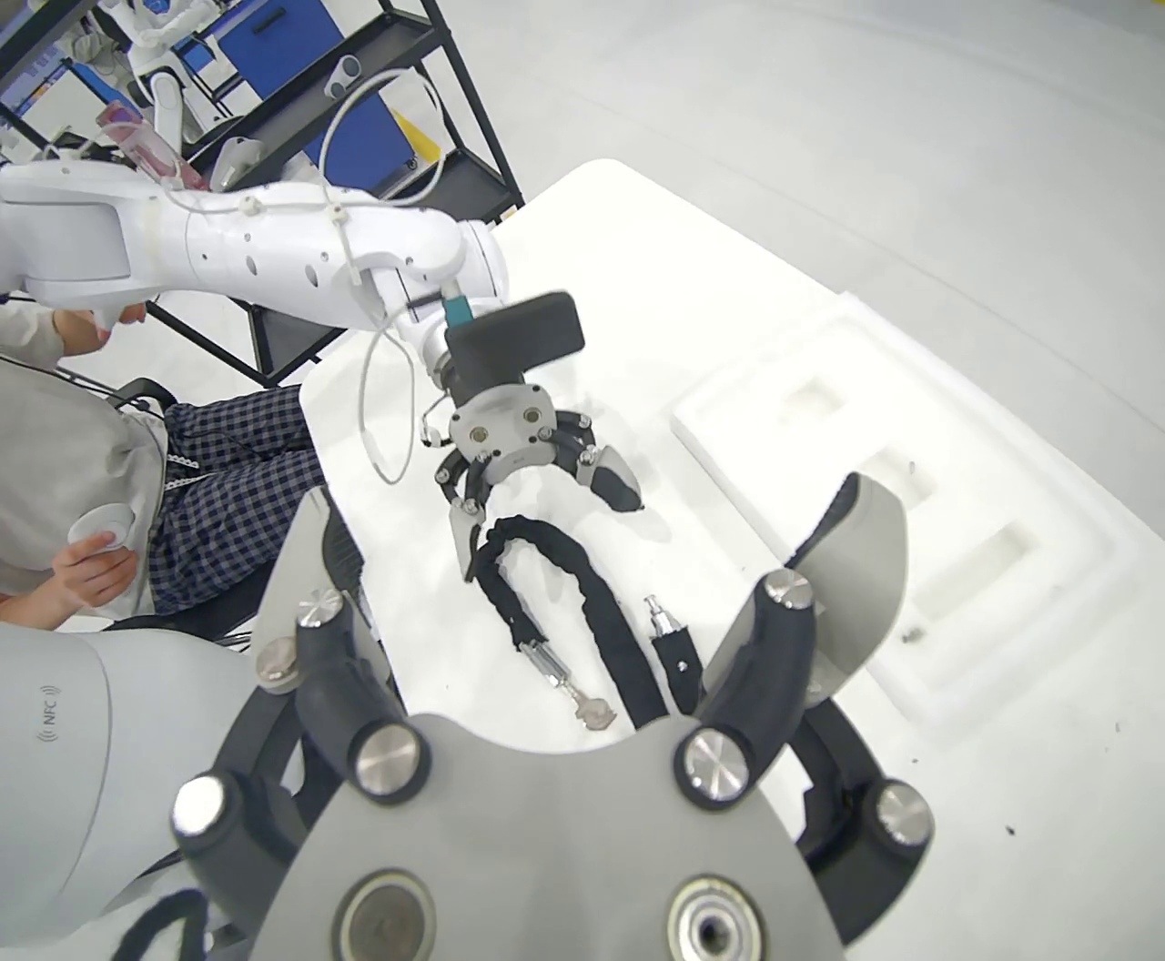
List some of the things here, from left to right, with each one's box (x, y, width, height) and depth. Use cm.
- black chair: [106, 378, 168, 264], 70.6 cm
- blue storage bin: [175, 38, 39, 36], 286.3 cm
- black fabric chain lock: [473, 515, 195, 214], 36.0 cm
- silver key: [561, 680, 55, 51], 36.3 cm
- white foam tray: [673, 295, 467, 427], 29.0 cm

